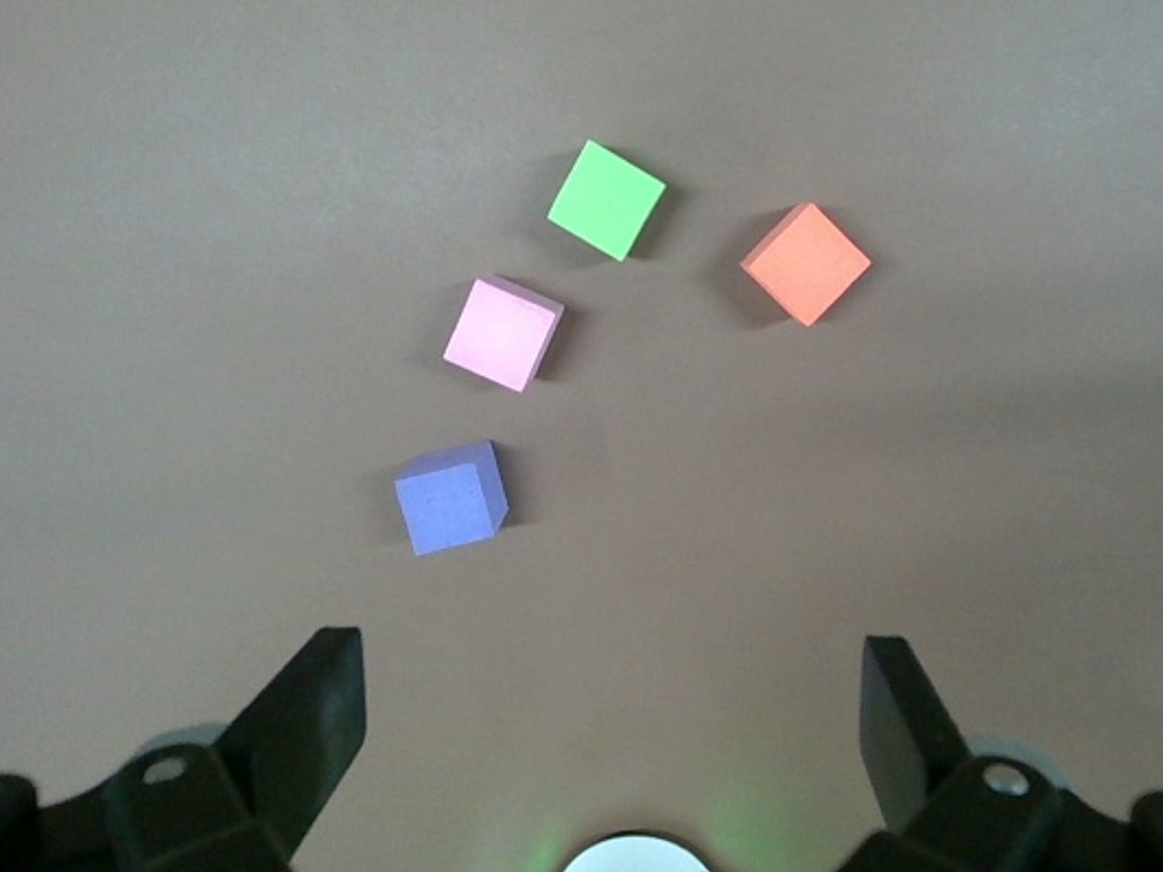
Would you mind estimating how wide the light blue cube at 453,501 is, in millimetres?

approx. 73 millimetres

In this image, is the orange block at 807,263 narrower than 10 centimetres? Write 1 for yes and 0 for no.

1

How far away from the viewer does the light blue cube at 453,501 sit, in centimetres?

approx. 62 centimetres

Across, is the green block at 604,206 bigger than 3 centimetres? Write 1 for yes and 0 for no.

1

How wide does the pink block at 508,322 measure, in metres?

approx. 0.06 metres

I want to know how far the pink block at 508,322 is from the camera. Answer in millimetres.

approx. 592 millimetres

